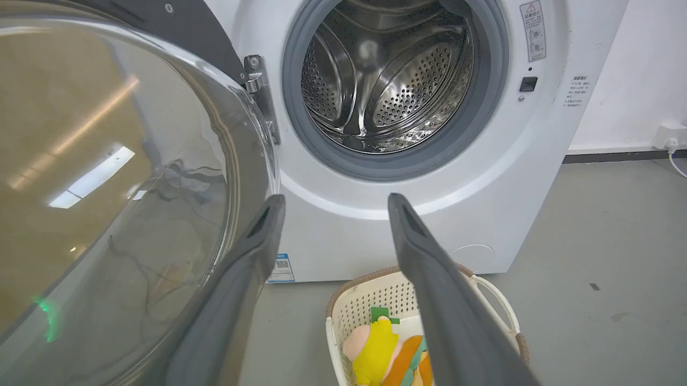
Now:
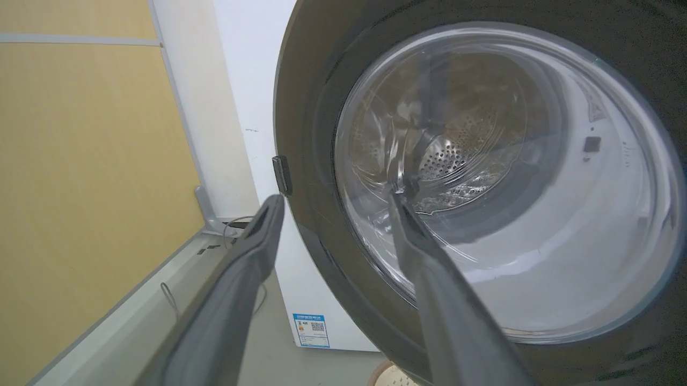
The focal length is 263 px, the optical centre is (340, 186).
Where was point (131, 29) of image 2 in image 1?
out of view
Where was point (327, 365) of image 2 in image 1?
[293, 296]
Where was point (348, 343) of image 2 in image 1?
[311, 276]
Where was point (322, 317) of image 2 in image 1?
[286, 255]
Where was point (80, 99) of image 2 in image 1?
out of view
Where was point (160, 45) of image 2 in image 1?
out of view
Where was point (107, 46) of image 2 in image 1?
out of view
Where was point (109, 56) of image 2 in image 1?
out of view
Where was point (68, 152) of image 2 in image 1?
out of view
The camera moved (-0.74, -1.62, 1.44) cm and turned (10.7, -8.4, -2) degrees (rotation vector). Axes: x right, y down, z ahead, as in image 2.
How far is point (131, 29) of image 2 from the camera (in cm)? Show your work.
Match in image 1: out of view, so can't triangulate
Estimated depth ~ 72.0 cm
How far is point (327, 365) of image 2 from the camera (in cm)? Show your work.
Match in image 1: (293, 296)
Lens distortion: small
Without the rotation = (293, 296) rotated by (-10.7, 8.4, 2) degrees = (324, 356)
Parallax in y = 356 - 365 = -9 px, too small to triangulate
Estimated depth ~ 58.8 cm
